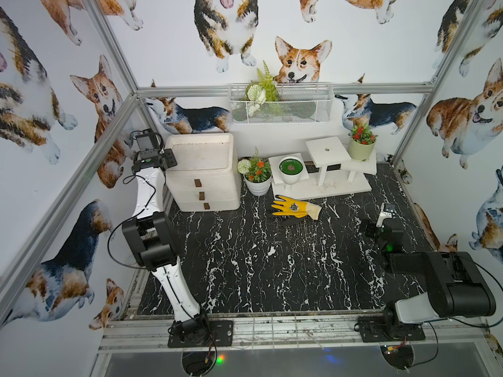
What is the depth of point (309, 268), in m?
0.891
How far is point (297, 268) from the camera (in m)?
0.891
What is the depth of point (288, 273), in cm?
87.9
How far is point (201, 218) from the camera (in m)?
1.040
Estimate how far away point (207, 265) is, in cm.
90.2
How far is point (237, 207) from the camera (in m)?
1.070
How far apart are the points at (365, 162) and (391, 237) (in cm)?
40.1
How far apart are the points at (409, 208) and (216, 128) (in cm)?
96.1
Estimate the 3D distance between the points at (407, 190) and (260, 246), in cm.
80.2
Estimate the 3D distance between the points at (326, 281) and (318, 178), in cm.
45.6
